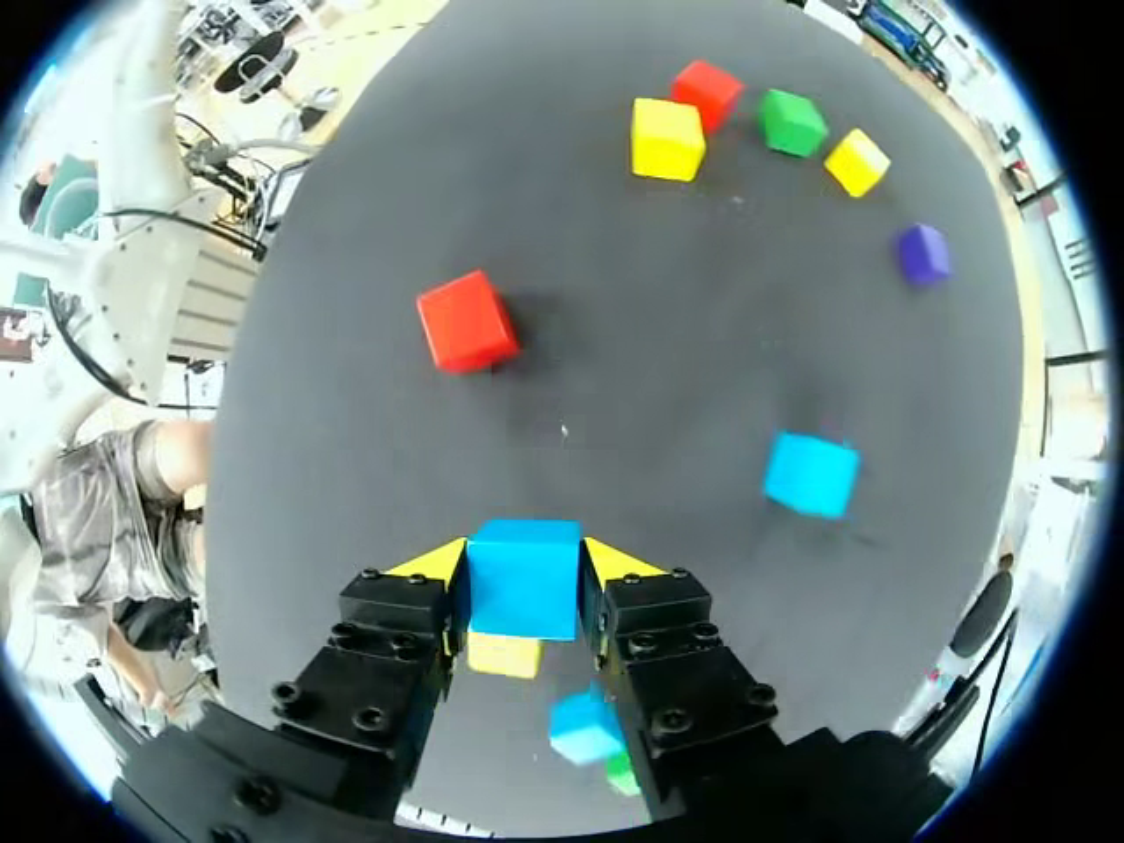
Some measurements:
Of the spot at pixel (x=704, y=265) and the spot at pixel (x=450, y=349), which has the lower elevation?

It's the spot at pixel (x=704, y=265).

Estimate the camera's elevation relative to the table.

The camera is at 16.0 cm.

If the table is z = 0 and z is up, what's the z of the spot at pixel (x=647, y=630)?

Its height is 9.5 cm.

